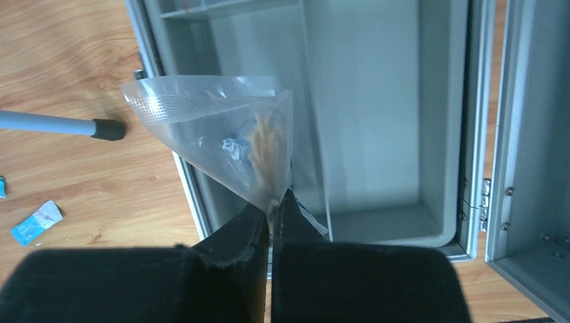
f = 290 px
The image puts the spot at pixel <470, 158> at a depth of six inches.
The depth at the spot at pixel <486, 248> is six inches.
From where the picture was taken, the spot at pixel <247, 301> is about three inches away.
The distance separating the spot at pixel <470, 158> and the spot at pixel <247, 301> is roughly five inches.
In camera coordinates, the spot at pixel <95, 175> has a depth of twelve inches.
